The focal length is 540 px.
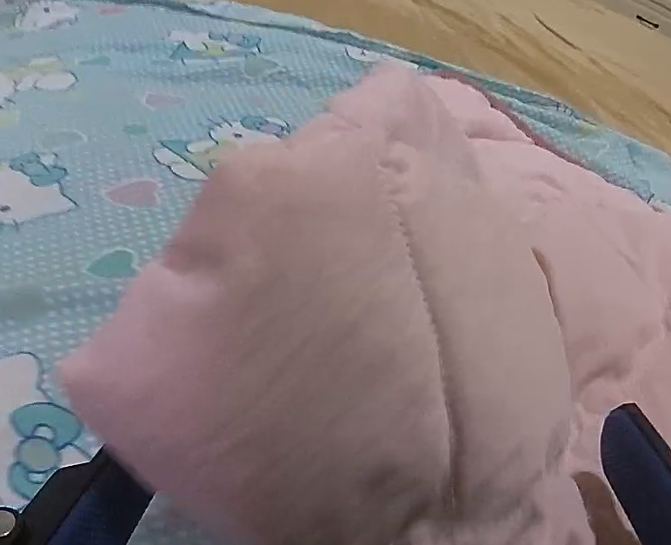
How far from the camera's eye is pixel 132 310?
9.7 centimetres

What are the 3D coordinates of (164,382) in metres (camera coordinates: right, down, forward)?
(-0.030, 0.019, 0.088)

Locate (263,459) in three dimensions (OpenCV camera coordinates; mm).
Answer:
(-12, 31, 85)

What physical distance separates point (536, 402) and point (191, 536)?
5.45 inches

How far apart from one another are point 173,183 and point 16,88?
20.3 cm

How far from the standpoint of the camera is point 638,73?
0.86 meters

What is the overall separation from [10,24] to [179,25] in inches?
8.08

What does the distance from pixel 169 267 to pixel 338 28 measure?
1.935 feet

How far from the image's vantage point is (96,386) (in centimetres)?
9.0

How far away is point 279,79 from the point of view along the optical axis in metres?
0.46

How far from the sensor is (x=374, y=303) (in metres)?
0.09

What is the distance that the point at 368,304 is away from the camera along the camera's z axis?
0.296 feet

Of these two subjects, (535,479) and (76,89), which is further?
(76,89)

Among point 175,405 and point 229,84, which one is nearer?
point 175,405

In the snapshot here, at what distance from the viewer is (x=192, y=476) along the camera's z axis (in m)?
0.09

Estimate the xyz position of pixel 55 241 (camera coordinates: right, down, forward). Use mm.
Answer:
(-157, -17, 270)

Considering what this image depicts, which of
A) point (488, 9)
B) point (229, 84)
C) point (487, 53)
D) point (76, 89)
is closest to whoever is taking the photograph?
point (76, 89)

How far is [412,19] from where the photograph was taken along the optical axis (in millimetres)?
714

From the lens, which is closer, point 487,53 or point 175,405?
point 175,405

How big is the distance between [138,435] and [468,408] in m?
0.06

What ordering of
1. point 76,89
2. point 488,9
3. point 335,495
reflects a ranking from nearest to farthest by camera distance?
point 335,495 < point 76,89 < point 488,9

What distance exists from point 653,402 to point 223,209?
0.13 metres

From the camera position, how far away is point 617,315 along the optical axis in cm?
15.2
